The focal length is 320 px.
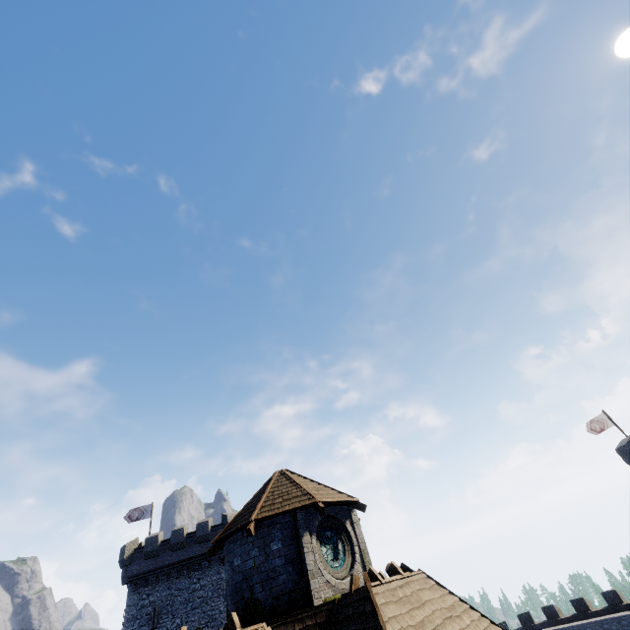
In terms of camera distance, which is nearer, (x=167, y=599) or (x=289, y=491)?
(x=289, y=491)

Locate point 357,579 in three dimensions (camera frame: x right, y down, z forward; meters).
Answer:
(1.34, 8.29, 9.88)

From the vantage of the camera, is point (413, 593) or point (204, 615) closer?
point (413, 593)

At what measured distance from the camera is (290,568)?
34.5ft

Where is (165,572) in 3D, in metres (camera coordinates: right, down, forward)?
(-14.56, 25.13, 30.75)

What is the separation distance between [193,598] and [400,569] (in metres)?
30.0

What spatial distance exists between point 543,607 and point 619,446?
65.4 ft

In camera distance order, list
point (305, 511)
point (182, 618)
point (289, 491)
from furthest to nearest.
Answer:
1. point (182, 618)
2. point (289, 491)
3. point (305, 511)

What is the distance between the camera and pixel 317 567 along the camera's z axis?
10.8 metres

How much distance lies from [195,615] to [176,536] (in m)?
6.69

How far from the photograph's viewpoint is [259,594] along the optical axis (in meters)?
10.3

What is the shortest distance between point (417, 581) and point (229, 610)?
21.4ft

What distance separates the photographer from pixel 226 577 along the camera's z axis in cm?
1165

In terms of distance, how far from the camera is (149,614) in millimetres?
28984

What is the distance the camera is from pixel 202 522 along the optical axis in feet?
108

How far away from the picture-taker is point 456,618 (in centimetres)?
939

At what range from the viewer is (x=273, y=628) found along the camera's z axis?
9.24 meters

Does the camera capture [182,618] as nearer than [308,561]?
No

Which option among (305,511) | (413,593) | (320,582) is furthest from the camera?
(305,511)

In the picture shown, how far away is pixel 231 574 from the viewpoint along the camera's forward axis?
1135 centimetres

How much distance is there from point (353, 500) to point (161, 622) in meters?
29.9

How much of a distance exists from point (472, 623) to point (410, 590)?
203cm

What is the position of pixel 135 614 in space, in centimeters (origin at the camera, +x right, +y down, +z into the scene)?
(-1655, 2761, 2902)
